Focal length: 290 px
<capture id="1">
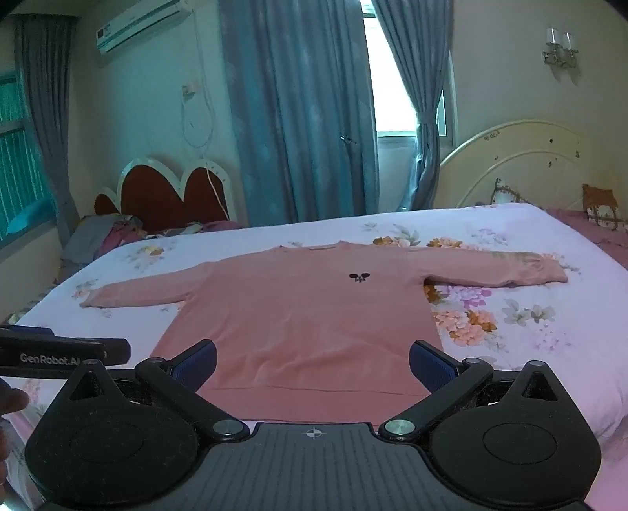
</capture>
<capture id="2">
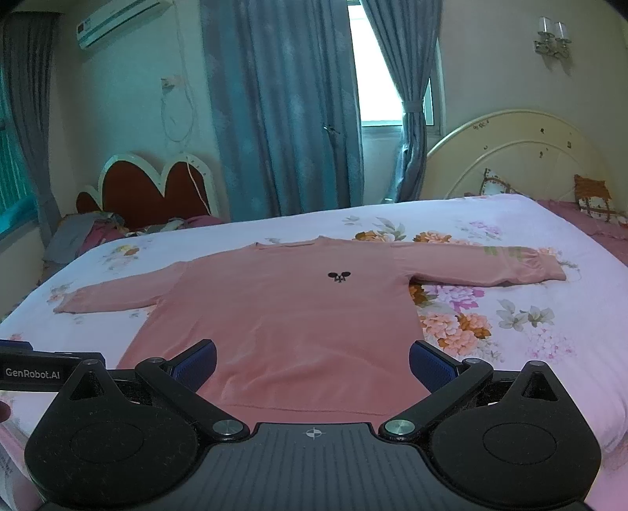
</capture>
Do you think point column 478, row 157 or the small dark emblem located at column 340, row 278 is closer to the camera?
The small dark emblem located at column 340, row 278.
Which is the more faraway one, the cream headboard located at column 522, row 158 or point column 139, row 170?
Point column 139, row 170.
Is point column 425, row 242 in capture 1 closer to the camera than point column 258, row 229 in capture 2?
Yep.
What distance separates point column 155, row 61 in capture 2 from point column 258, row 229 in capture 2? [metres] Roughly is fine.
1.7 metres.
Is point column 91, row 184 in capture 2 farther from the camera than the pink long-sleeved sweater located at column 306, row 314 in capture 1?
Yep.
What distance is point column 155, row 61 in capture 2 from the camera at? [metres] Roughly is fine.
1.4 metres.
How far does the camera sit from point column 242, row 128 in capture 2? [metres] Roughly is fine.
1.5 metres.
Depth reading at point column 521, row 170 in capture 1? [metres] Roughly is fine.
1.5 metres.
